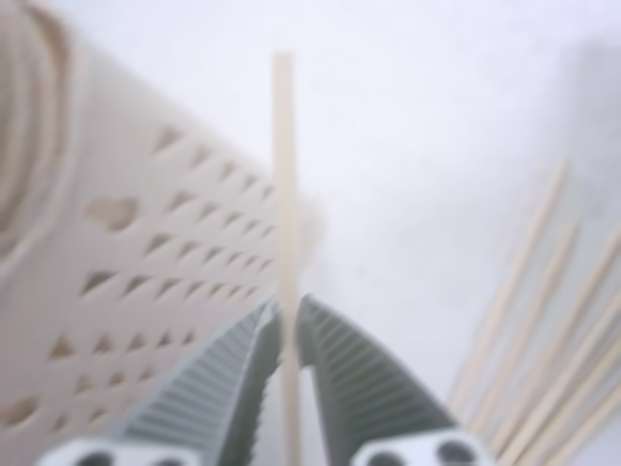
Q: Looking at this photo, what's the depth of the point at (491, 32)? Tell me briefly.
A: The camera depth at the point at (491, 32) is 22.3 cm.
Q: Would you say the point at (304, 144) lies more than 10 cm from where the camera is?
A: yep
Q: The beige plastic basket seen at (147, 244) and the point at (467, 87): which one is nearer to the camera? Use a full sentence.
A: From the camera's viewpoint, the closer of the beige plastic basket seen at (147, 244) and the point at (467, 87) is the beige plastic basket seen at (147, 244).
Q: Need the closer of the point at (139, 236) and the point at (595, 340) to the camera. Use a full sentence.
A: Between the point at (139, 236) and the point at (595, 340), the one closer to the camera is the point at (139, 236).
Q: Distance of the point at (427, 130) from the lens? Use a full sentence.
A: Measured from the camera, the point at (427, 130) is 22.9 cm away.
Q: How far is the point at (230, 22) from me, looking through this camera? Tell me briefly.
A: The camera depth at the point at (230, 22) is 29.2 cm.
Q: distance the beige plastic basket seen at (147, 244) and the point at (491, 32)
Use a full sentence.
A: From the beige plastic basket seen at (147, 244) to the point at (491, 32) it is 19.7 cm.
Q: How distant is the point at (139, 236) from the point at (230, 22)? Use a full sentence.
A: The distance separating the point at (230, 22) and the point at (139, 236) is roughly 21.1 cm.
